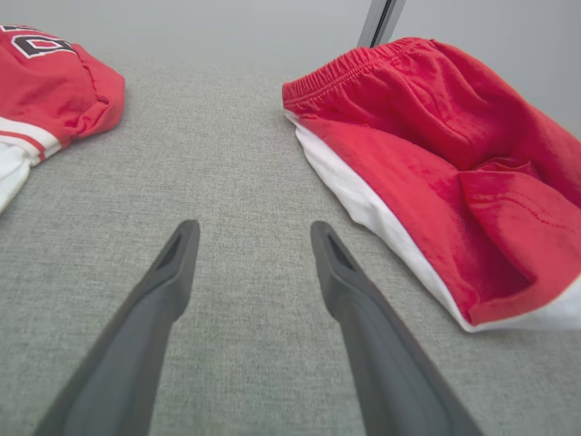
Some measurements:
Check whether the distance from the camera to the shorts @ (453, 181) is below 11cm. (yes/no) no
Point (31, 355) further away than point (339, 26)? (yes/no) no
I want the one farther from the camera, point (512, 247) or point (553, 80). point (553, 80)
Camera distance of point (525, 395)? 14cm or so.
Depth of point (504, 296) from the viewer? Somewhere near 15cm.
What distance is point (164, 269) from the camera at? I'd estimate 8cm.
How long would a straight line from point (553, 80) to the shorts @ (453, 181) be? They're about 81cm apart.
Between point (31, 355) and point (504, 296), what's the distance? It's about 21cm.
